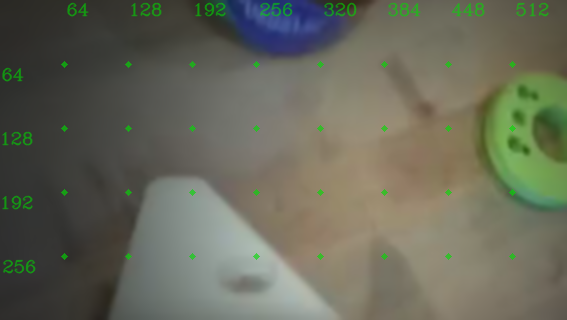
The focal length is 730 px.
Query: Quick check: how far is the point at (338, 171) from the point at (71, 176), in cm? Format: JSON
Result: {"estimate_cm": 15.0}
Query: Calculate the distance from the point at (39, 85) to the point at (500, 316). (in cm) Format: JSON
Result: {"estimate_cm": 29.6}
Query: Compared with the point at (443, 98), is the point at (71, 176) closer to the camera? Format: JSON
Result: {"estimate": true}
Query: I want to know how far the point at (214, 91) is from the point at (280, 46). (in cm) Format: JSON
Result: {"estimate_cm": 4.6}
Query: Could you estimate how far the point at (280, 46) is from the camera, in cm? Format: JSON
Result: {"estimate_cm": 42.5}
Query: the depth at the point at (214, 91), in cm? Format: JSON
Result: {"estimate_cm": 43.0}
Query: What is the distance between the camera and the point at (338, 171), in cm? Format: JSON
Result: {"estimate_cm": 43.6}
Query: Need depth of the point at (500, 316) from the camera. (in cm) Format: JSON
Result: {"estimate_cm": 43.6}
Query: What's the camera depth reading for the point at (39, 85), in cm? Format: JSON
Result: {"estimate_cm": 40.4}
